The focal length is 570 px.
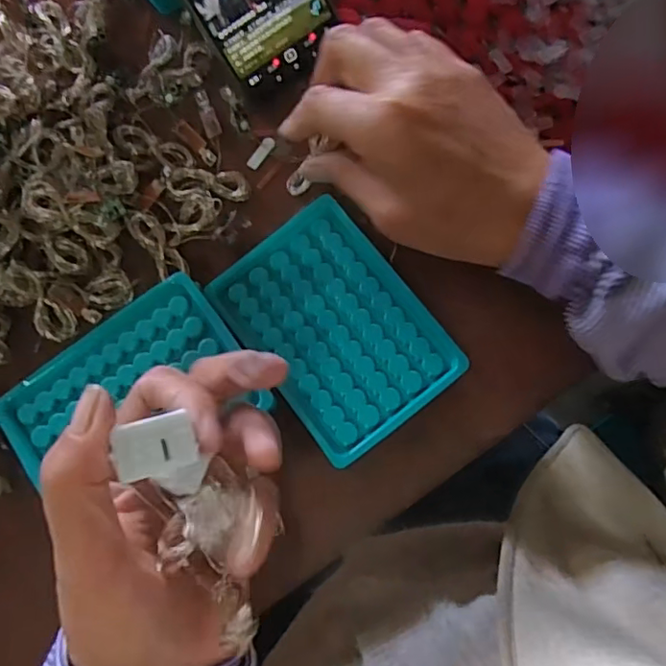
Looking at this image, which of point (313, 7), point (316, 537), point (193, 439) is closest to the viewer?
point (193, 439)

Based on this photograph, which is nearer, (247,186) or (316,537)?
(316,537)

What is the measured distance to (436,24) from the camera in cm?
36.8

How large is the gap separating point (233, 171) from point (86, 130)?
0.091m

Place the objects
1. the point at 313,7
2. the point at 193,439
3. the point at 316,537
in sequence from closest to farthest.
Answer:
the point at 193,439
the point at 316,537
the point at 313,7

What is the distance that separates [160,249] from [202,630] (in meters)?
0.218

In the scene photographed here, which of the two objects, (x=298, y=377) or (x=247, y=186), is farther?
(x=247, y=186)

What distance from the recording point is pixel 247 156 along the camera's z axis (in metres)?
0.368

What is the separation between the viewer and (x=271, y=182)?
1.196 ft

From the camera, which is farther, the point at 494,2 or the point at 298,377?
the point at 494,2

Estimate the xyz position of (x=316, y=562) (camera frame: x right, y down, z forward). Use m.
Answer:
(-0.009, 0.125, 0.310)

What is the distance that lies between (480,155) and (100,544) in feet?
0.679

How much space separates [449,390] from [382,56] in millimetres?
177

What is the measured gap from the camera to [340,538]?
1.029 feet

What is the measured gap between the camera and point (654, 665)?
0.737 ft

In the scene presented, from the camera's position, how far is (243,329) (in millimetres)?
335

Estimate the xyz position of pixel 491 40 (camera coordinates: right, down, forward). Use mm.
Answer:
(102, -187, 364)

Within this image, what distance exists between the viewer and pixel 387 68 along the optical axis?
0.843 ft

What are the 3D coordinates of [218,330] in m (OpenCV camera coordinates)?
(-0.065, -0.001, 0.322)

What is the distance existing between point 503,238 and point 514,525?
19.1cm

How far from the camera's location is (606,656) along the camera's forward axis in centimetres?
22.8

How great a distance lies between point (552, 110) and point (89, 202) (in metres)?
0.286

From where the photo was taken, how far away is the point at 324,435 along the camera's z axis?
322mm
